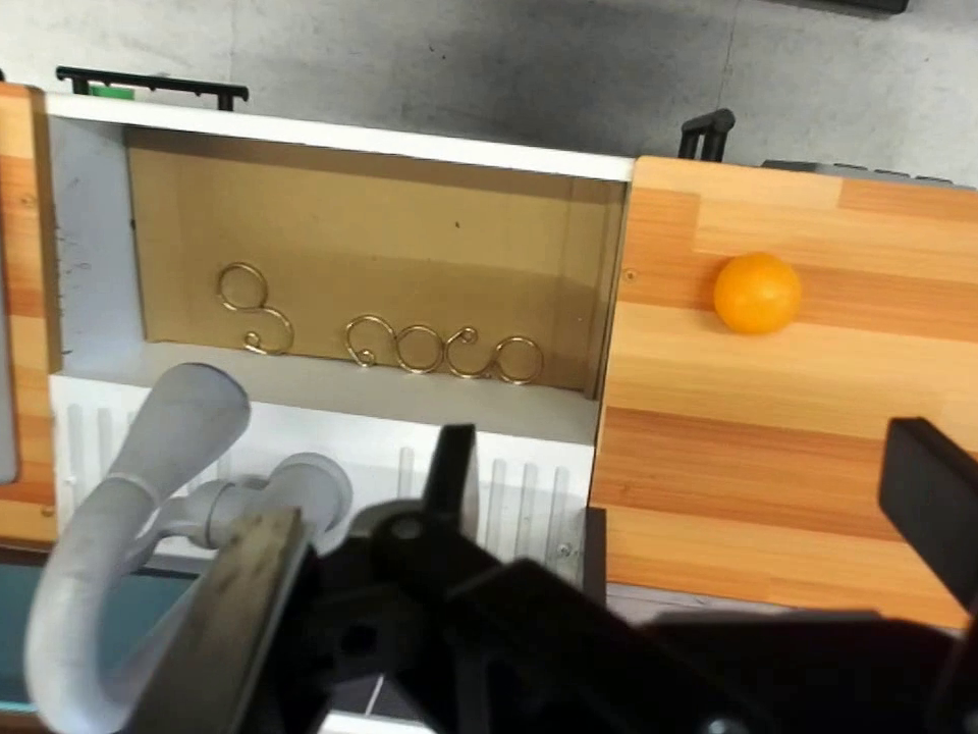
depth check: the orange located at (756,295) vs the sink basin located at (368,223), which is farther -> sink basin
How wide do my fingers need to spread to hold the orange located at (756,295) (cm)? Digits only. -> 5.0
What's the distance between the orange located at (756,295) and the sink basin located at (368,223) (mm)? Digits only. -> 263
